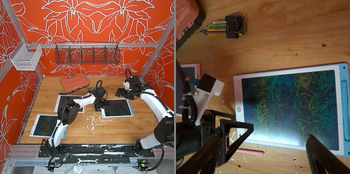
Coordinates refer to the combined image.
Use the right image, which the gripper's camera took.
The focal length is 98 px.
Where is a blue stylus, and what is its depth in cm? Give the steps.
Position in the image: (345, 109)
Opposite edges: (343, 79), (347, 141)
Span in pixels = √((347 − 343)² + (141 − 79)²) = 62 px
Real span ≈ 12.5 cm
Distance = focal length × real span ÷ span in pixels = 98 × 12.5 ÷ 62 = 19.8 cm
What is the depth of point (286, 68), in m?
0.25
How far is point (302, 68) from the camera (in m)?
0.23
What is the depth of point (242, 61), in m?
0.29
